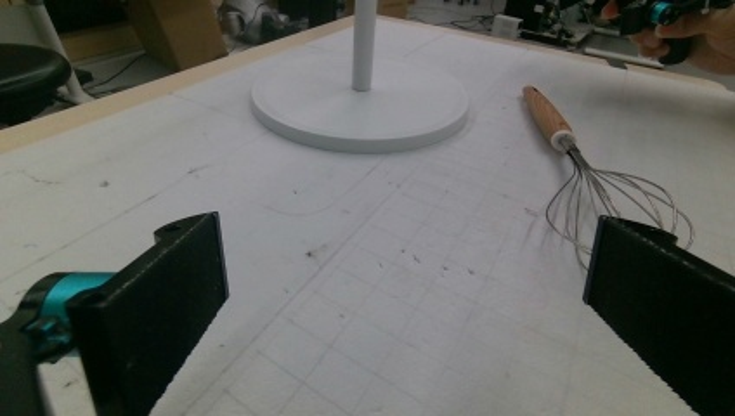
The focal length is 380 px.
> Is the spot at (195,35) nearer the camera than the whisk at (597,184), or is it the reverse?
whisk at (597,184)
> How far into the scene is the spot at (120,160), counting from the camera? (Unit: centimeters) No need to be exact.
27
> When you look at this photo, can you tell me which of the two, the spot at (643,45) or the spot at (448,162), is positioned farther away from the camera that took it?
spot at (643,45)
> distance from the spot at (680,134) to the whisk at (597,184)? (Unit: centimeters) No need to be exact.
16
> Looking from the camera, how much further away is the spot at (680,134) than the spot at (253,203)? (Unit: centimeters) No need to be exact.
11
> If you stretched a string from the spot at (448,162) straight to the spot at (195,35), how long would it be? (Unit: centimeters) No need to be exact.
204
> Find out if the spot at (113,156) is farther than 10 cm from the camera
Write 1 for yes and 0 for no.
1
